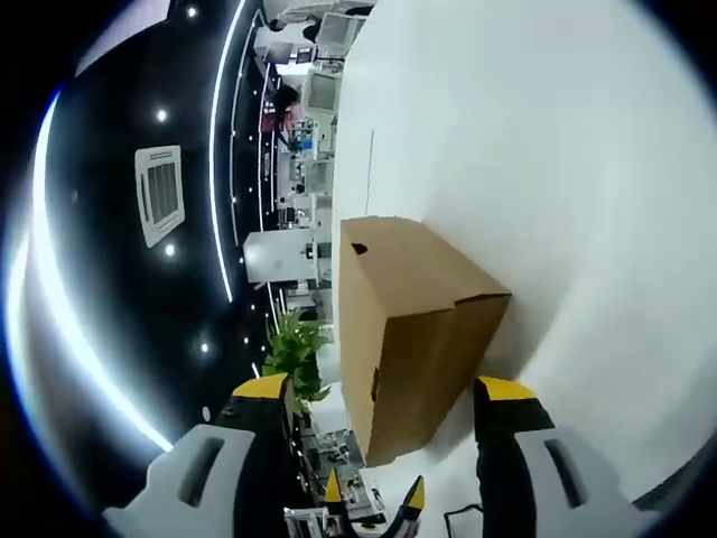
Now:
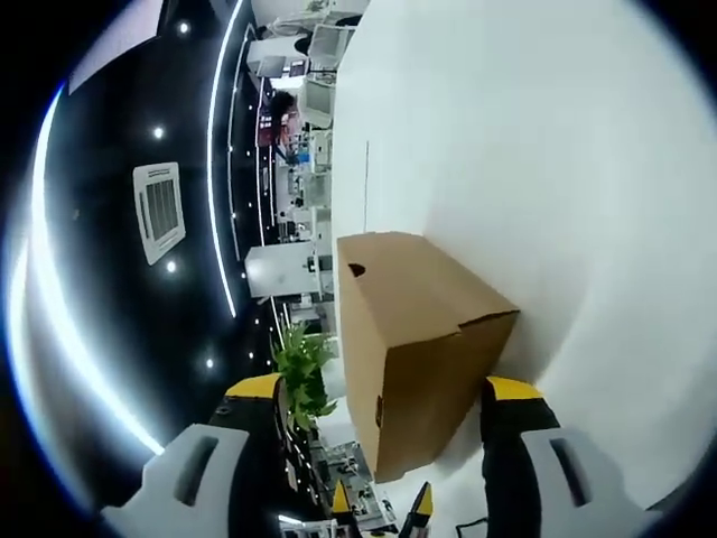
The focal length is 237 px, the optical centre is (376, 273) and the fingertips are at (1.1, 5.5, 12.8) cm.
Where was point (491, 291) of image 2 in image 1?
[484, 275]
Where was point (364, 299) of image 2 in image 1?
[365, 274]
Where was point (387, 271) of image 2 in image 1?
[388, 251]
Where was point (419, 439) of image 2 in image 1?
[411, 423]
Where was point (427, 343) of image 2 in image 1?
[424, 316]
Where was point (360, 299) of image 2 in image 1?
[361, 275]
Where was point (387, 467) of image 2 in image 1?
[378, 451]
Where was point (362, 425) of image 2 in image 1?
[356, 406]
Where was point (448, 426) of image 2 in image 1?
[439, 409]
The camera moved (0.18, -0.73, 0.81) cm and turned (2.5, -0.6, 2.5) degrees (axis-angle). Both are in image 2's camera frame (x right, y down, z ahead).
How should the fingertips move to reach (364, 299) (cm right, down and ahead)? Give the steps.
Same point in image 1: (365, 274)
Lens distortion: small
With the camera's turn undone = (365, 274) rotated by (-2.5, 0.6, -2.5) degrees = (368, 285)
Shift in y = 285 − 299 = -14 px
Pixels from centre = 285 − 273 = 12 px
Depth = (focal length × move down − pixels from centre × move ahead) / shift = (237 × (-0.73) − 12 × 0.81) / (-14) = (-173.01 − 9.72) / (-14) = -182.73 / (-14) = 13.1 cm
Right of the camera = (x − centre x) × depth / focal length = (364 − 376) × 13.1 / 237 = -0.7 cm
Down from the camera = (y − centre y) × depth / focal length = (299 − 273) × 13.1 / 237 = 1.4 cm
Offset = (right, down, depth) − fingertips = (-0.7, 1.4, 13.1) − (1.1, 5.5, 12.8) = (-1.8, -4.1, 0.3) cm
Between the fingers? no
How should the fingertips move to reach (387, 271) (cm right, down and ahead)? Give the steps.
Same point in image 1: (388, 251)
Lens distortion: small
With the camera's turn undone = (388, 251) rotated by (-2.5, 0.6, -2.5) degrees = (390, 261)
Shift in y = 261 − 271 = -10 px
Pixels from centre = 261 − 273 = -12 px
Depth = (focal length × move down − pixels from centre × move ahead) / shift = (237 × (-0.73) − (-12) × 0.81) / (-10) = (-173.01 − (-9.72)) / (-10) = -163.29 / (-10) = 16.3 cm
Right of the camera = (x − centre x) × depth / focal length = (387 − 376) × 16.3 / 237 = 0.8 cm
Down from the camera = (y − centre y) × depth / focal length = (271 − 273) × 16.3 / 237 = -0.1 cm
Offset = (right, down, depth) − fingertips = (0.8, -0.1, 16.3) − (1.1, 5.5, 12.8) = (-0.3, -5.6, 3.5) cm
Between the fingers? no
